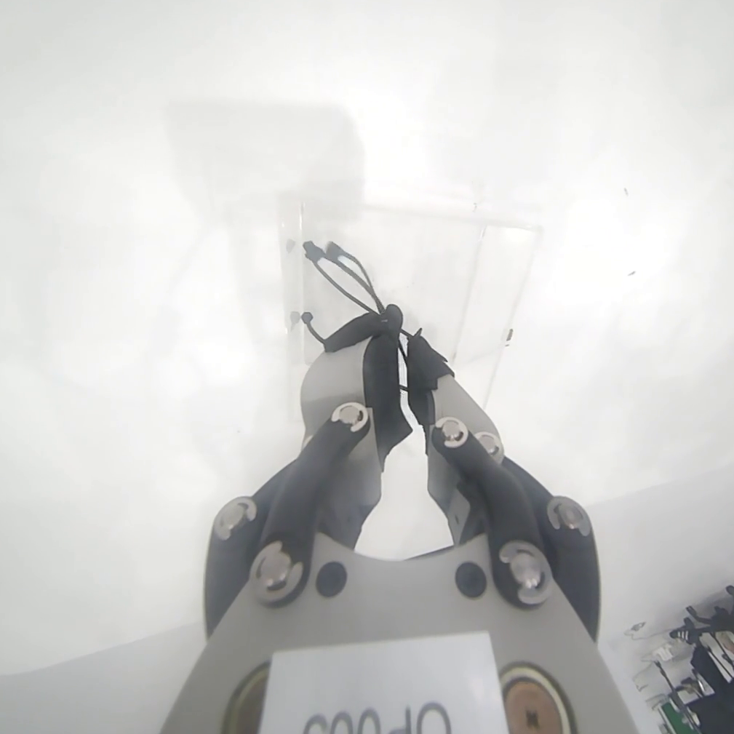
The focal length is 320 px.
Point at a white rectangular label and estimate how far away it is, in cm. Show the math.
Position in the image: (385, 683)
Edges: (266, 683), (498, 683)
Apparent size = 498 - 266 = 232 px
True size ≈ 3.4 cm
Depth = focal length × true size / apparent size = 320 × 3.4 / 232 = 4.7 cm
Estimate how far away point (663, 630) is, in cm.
251.0
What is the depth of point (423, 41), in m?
0.121
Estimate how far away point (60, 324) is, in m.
0.145
